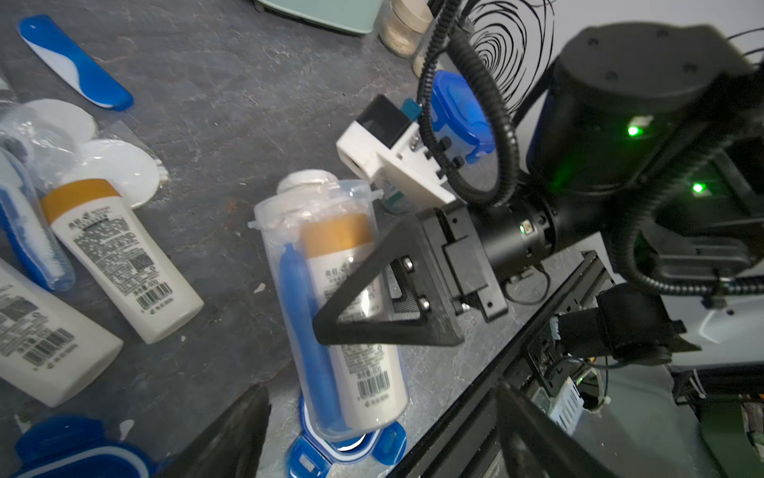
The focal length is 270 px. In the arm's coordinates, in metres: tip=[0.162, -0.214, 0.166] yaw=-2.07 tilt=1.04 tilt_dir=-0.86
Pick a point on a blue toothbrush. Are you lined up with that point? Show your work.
Blue toothbrush: pixel (306, 315)
Where the gripper would land if lowered straight down: (311, 391)
Gap right in the image ≈ -0.011 m
Gap up in the image ≈ 0.037 m
Image right, in the arm's axes = (cos(yaw), sin(yaw)) = (cos(-2.07), sin(-2.07)) = (-0.479, -0.878)
Image up, in the arm's axes = (-sin(yaw), cos(yaw)) = (0.878, -0.479)
Move = gap right × image right + gap up × image up = -0.011 × (-0.479, -0.878) + 0.037 × (0.878, -0.479) = (0.038, -0.008) m
New position = tip + move = (0.162, -0.214) + (0.038, -0.008) = (0.200, -0.222) m
Length of the move = √(0.038² + (-0.008)²) = 0.039 m
Lined up (within 0.02 m)? 0.039 ≥ 0.02, so no
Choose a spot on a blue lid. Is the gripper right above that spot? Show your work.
Blue lid: pixel (314, 455)
Where the gripper would land if lowered straight down: (311, 391)
Gap right in the image ≈ 0.032 m
Gap up in the image ≈ -0.043 m
Image right, in the arm's axes = (cos(yaw), sin(yaw)) = (cos(-2.07), sin(-2.07)) = (-0.479, -0.878)
Image up, in the arm's axes = (-sin(yaw), cos(yaw)) = (0.878, -0.479)
Move = gap right × image right + gap up × image up = 0.032 × (-0.479, -0.878) + (-0.043) × (0.878, -0.479) = (-0.053, -0.007) m
New position = tip + move = (0.162, -0.214) + (-0.053, -0.007) = (0.109, -0.221) m
Length of the move = √((-0.053)² + (-0.007)²) = 0.053 m
Lined up (within 0.02 m)? 0.053 ≥ 0.02, so no
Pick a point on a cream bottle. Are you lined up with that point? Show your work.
Cream bottle: pixel (372, 381)
Where the gripper would land if lowered straight down: (311, 391)
Gap right in the image ≈ 0.028 m
Gap up in the image ≈ 0.004 m
Image right, in the arm's axes = (cos(yaw), sin(yaw)) = (cos(-2.07), sin(-2.07)) = (-0.479, -0.878)
Image up, in the arm's axes = (-sin(yaw), cos(yaw)) = (0.878, -0.479)
Move = gap right × image right + gap up × image up = 0.028 × (-0.479, -0.878) + 0.004 × (0.878, -0.479) = (-0.010, -0.027) m
New position = tip + move = (0.162, -0.214) + (-0.010, -0.027) = (0.152, -0.241) m
Length of the move = √((-0.010)² + (-0.027)²) = 0.029 m
Lined up (within 0.02 m)? 0.029 ≥ 0.02, so no
